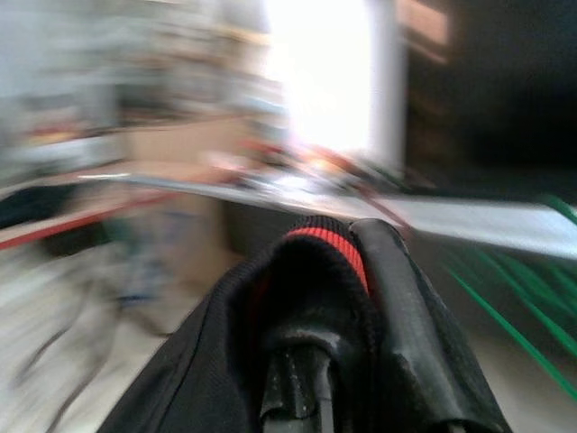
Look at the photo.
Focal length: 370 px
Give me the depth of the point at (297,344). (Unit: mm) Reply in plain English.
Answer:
The point at (297,344) sits 64 millimetres from the camera.
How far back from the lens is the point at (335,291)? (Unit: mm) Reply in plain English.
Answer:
Looking through the camera, the point at (335,291) is about 67 millimetres away.
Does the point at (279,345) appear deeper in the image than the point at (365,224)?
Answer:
No.
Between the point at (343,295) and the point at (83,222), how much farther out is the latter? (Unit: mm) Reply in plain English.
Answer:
The difference in camera distance, the point at (83,222) minus the point at (343,295), is 848 millimetres.
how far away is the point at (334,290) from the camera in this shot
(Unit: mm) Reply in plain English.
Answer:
The distance from the camera to the point at (334,290) is 68 millimetres.
